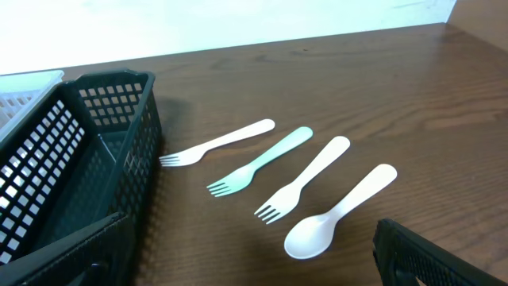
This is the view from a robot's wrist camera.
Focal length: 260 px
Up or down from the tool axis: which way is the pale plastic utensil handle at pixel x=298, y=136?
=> Down
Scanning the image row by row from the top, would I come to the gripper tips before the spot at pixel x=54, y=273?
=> Yes
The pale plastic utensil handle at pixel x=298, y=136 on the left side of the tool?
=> No
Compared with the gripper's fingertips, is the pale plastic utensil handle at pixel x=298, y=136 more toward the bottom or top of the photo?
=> Top
